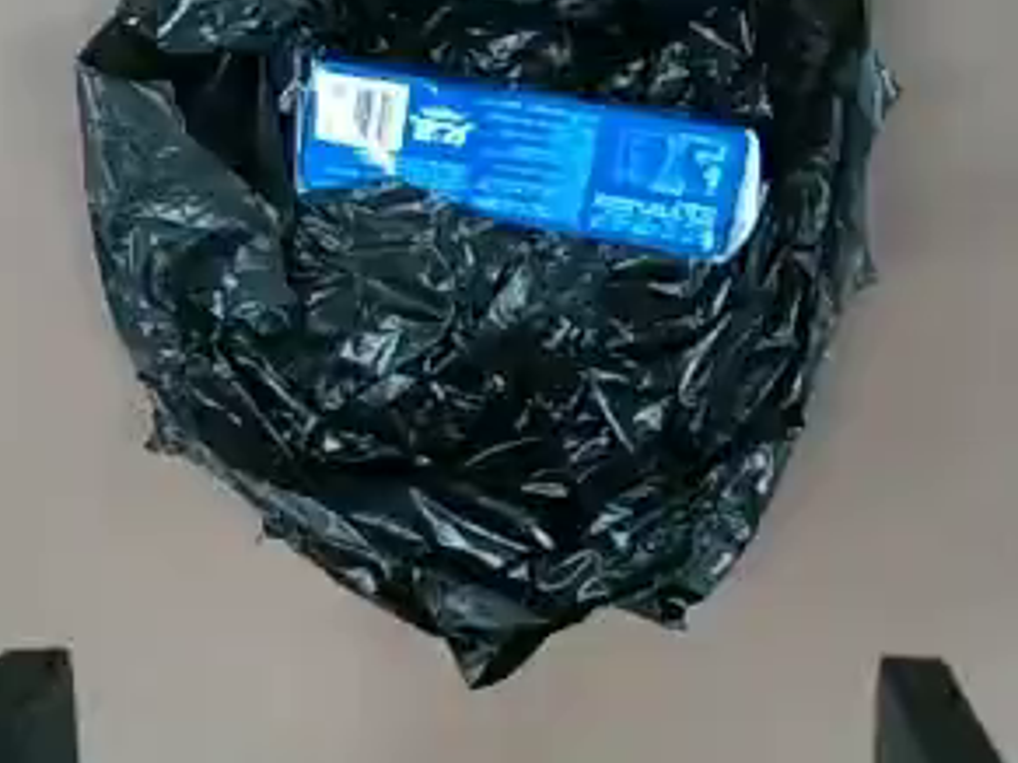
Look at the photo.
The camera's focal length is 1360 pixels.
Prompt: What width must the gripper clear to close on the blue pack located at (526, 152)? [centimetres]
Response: around 5.4 centimetres

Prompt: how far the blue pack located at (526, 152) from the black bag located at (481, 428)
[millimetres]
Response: around 156 millimetres

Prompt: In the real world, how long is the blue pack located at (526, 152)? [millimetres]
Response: around 186 millimetres

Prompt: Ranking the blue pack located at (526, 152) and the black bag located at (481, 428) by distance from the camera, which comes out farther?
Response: the black bag

